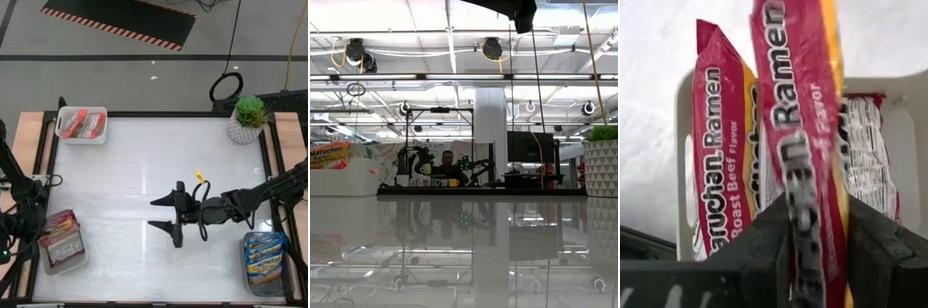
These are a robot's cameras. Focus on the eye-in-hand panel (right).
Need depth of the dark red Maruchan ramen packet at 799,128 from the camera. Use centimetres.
8.0 centimetres
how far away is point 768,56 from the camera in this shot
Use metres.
0.084 metres
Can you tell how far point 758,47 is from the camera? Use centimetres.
8.5 centimetres
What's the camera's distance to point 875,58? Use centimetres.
25.6 centimetres
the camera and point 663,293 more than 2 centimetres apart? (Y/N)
Y
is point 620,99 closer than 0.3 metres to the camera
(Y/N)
Y
